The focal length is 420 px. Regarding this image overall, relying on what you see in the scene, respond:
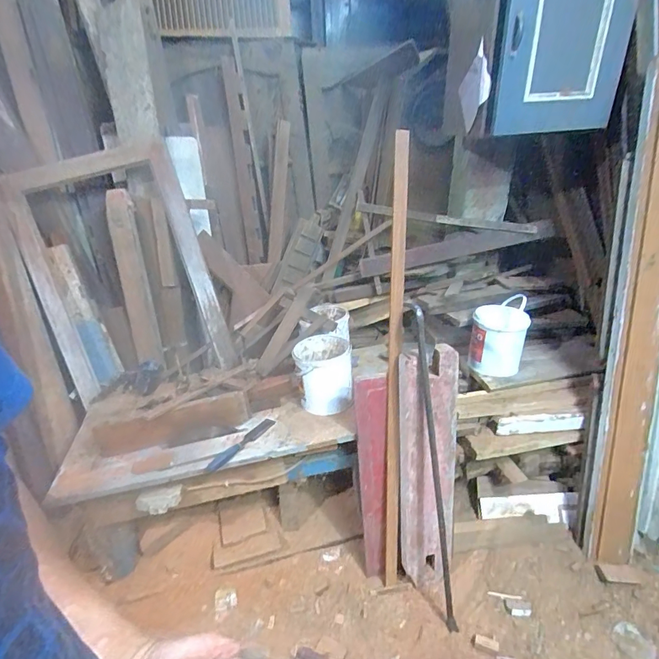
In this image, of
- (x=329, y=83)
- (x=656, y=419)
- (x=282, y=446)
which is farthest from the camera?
(x=329, y=83)

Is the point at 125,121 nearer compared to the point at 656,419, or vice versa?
the point at 656,419

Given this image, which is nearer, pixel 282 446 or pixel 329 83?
pixel 282 446

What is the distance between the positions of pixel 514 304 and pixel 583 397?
41.1cm

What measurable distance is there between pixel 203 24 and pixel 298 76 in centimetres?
60.3

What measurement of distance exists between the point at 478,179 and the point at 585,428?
3.522ft

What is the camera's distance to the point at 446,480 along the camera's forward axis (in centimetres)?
120.8

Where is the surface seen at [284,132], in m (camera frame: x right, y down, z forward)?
(-0.219, -0.947, 2.017)

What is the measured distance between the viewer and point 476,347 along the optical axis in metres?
1.494

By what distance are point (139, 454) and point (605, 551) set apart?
1.531m

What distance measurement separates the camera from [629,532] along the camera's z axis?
4.576 feet

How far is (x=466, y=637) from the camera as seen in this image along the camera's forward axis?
1.210 meters

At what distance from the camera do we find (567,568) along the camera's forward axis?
1.402 metres

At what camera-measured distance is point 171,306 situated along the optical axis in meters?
1.817

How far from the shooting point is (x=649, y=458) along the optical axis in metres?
1.410

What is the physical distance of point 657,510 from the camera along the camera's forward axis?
1.452m

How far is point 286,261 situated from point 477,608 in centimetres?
154.9

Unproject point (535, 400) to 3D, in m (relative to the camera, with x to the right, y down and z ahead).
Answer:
(0.722, 0.250, 1.468)

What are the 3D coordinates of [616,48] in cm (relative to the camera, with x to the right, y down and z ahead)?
(81.6, -79.7, 119.1)

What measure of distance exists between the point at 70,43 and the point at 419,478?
2269 mm

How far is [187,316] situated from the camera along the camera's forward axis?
5.932 ft

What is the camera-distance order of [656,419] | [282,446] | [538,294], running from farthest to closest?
1. [538,294]
2. [656,419]
3. [282,446]

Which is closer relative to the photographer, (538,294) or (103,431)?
(103,431)
